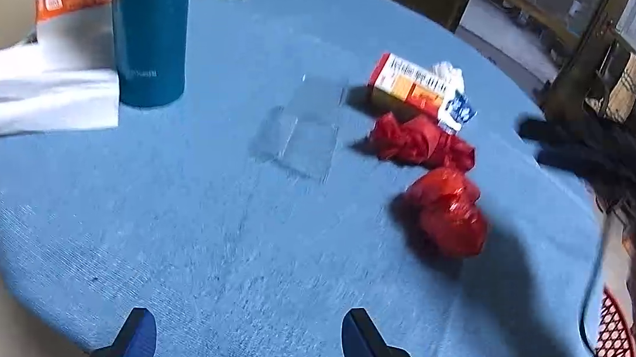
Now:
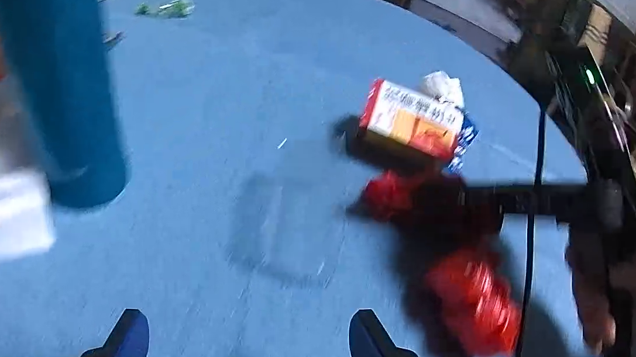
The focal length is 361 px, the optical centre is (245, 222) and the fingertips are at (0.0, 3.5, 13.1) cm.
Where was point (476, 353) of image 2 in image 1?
[449, 248]
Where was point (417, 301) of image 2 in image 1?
[400, 209]
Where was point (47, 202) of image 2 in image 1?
[117, 96]
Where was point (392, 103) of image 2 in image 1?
[396, 70]
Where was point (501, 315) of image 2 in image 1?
[470, 211]
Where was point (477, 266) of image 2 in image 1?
[452, 174]
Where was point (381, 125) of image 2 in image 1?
[384, 85]
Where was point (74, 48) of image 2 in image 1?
out of view
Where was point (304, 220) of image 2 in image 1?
[313, 138]
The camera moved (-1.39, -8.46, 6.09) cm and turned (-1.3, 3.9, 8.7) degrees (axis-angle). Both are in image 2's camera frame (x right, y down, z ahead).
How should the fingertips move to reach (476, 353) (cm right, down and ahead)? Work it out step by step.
Match in image 1: (449, 248)
Lens distortion: too large to triangulate
Depth by eye ≈ 17.8 cm
Right of the camera ≈ 14.3 cm
Down from the camera ≈ 8.1 cm
Offset = (right, down, depth) - fingertips = (14.3, 8.1, 17.8) - (0.0, 3.5, 13.1) = (14.3, 4.6, 4.7) cm
Between the fingers? no
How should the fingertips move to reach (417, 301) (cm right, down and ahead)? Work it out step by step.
Match in image 1: (400, 209)
Lens distortion: too large to triangulate
Depth by eye ≈ 21.9 cm
Right of the camera ≈ 11.6 cm
Down from the camera ≈ 5.3 cm
Offset = (right, down, depth) - fingertips = (11.6, 5.3, 21.9) - (0.0, 3.5, 13.1) = (11.6, 1.8, 8.8) cm
Between the fingers? no
